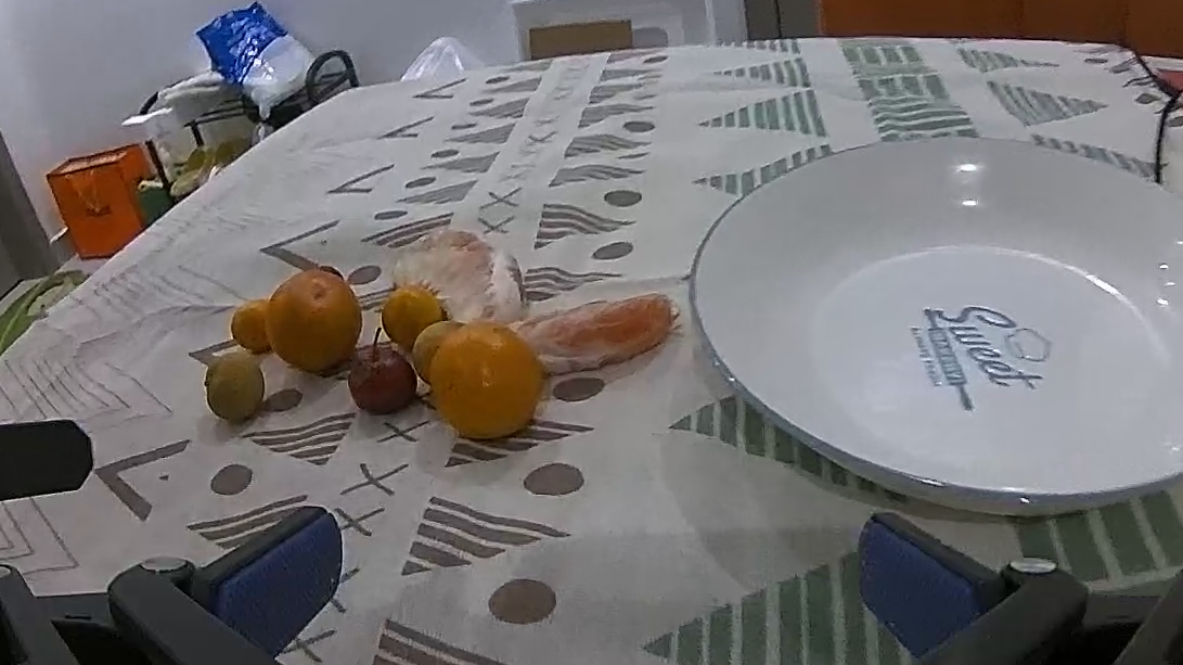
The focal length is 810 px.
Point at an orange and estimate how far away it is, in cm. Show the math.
Location: (485, 376)
Opposite edges: (486, 323), (486, 438)
Span in pixels = 438 − 323 = 115 px
Actual span ≈ 3.8 cm
Distance = focal length × actual span ÷ span in pixels = 810 × 3.8 ÷ 115 = 26.8 cm
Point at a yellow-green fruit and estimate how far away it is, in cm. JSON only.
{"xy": [232, 382], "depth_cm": 30.1}
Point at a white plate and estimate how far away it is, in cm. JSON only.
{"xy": [985, 323], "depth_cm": 27.0}
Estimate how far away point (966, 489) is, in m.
0.178
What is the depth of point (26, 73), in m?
2.198
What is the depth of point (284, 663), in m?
0.203
